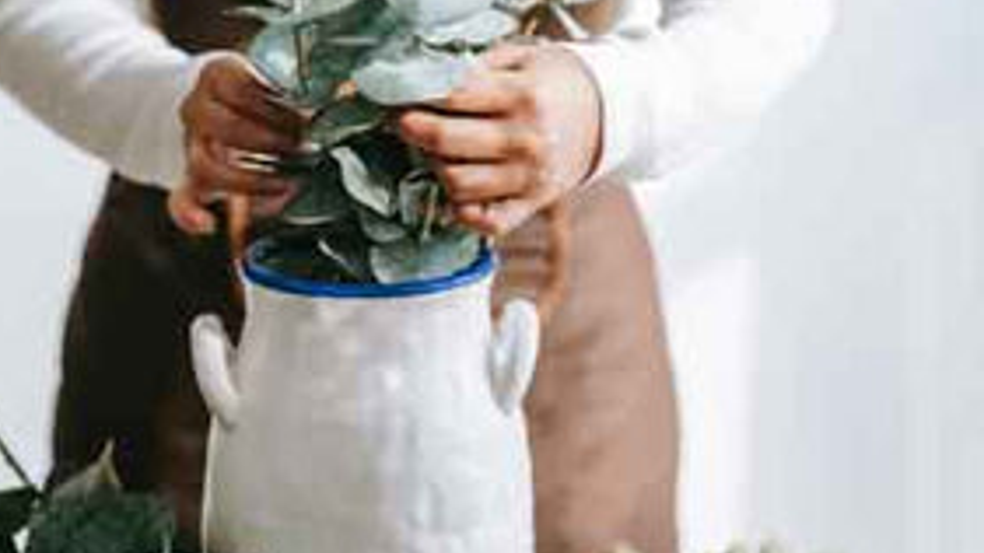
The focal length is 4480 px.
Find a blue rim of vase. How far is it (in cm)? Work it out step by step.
Location: (365, 285)
Opposite edges: (250, 281), (492, 274)
Size in the image = √((492 − 250)² + (281 − 274)²) = 242 px
Actual size ≈ 13.1 cm
Depth = focal length × actual size ÷ size in the image = 4480 × 13.1 ÷ 242 = 242.5 cm
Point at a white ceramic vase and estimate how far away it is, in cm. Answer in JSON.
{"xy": [383, 449], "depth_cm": 242.6}
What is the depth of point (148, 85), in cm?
301.9
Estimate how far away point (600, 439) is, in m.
3.40
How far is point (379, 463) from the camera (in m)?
2.43
